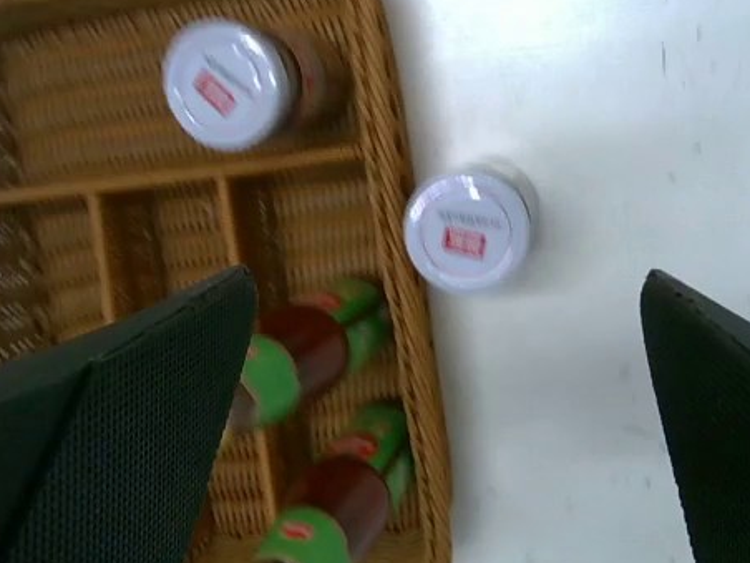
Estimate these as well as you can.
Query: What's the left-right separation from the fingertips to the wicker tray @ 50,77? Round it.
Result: It's 28cm to the left.
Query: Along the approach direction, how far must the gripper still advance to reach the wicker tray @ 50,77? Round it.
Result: I'd say 26cm.
